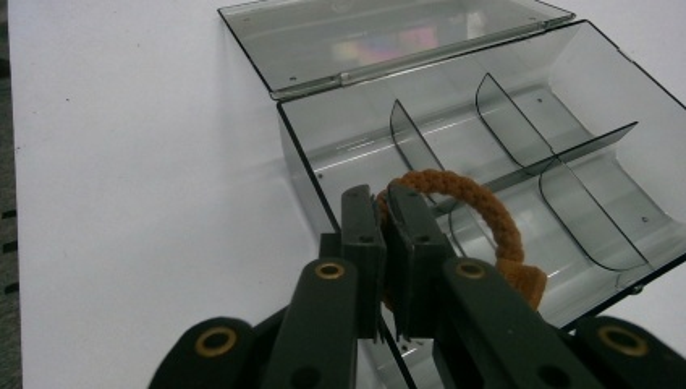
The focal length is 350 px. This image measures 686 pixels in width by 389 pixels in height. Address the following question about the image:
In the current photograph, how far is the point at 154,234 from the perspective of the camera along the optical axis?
15.9cm

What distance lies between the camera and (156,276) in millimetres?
150

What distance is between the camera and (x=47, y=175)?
0.167m

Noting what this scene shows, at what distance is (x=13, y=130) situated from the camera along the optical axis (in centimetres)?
17.7

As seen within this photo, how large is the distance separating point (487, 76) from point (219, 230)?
6.42 inches

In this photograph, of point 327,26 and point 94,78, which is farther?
point 327,26

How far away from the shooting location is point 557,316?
15.9cm

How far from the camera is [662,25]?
277mm

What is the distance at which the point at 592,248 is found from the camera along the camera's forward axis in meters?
0.176

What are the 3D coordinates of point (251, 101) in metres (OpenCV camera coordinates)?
(-0.052, -0.053, 0.200)

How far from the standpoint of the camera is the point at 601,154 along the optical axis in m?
0.203

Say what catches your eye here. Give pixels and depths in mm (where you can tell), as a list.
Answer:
- ring (486, 211)
- box (518, 146): 190 mm

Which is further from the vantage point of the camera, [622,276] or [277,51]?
[277,51]

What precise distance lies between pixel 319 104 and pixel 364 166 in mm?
44

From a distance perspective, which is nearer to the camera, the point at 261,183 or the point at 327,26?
the point at 261,183

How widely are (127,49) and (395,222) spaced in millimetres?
210

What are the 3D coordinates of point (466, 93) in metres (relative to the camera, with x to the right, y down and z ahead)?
(0.072, -0.059, 0.205)

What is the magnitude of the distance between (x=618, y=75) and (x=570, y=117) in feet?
0.114
